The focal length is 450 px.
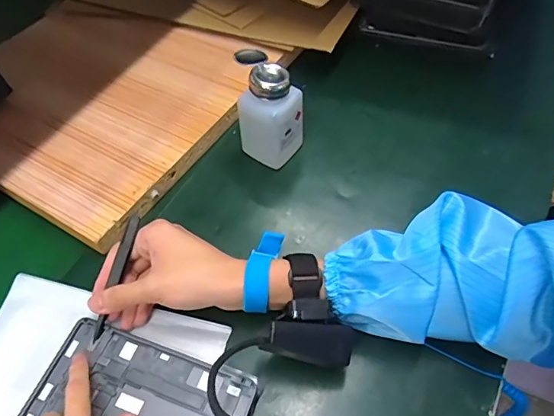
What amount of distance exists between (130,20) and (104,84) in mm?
142

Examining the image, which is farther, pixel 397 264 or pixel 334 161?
pixel 334 161

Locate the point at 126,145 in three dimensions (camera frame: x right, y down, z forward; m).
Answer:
(-0.166, -0.069, 0.503)

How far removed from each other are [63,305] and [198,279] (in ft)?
0.461

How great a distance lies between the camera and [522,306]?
13.42 inches

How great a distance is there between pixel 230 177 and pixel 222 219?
2.13 inches

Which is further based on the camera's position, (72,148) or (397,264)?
(72,148)

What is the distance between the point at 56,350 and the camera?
38.4 cm

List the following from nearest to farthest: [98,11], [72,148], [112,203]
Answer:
[112,203], [72,148], [98,11]

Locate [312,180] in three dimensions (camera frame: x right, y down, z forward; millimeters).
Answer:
(38, -30, 498)

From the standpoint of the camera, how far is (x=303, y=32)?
577 millimetres

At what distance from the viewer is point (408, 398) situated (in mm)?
367

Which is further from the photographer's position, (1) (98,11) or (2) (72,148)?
(1) (98,11)

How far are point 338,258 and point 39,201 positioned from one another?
309 mm

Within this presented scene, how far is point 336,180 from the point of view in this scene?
1.631 ft

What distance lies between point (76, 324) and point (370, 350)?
0.256 m

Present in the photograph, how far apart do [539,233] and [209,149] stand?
0.344m

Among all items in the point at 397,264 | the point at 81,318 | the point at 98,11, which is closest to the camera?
the point at 397,264

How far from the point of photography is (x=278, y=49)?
1.928 ft

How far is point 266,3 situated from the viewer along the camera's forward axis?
2.040ft

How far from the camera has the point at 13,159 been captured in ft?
1.651

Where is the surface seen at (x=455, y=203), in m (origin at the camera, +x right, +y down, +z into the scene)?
(0.147, -0.004, 0.374)

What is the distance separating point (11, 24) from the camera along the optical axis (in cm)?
119.4
